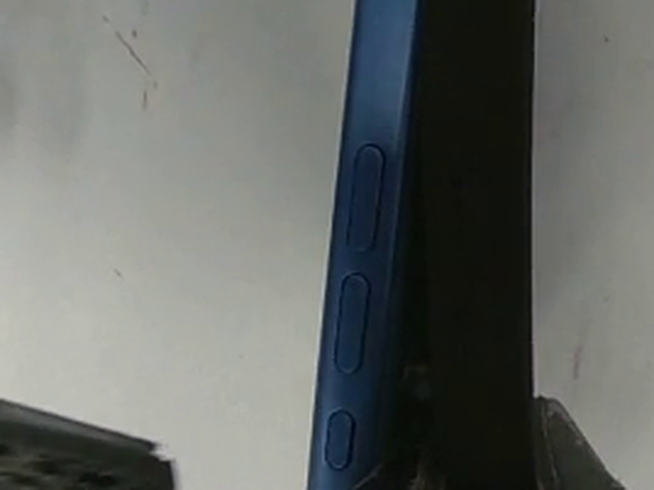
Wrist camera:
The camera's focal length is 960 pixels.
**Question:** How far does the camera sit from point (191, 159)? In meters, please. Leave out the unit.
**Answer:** 0.194

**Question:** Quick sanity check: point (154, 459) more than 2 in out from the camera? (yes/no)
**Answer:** yes

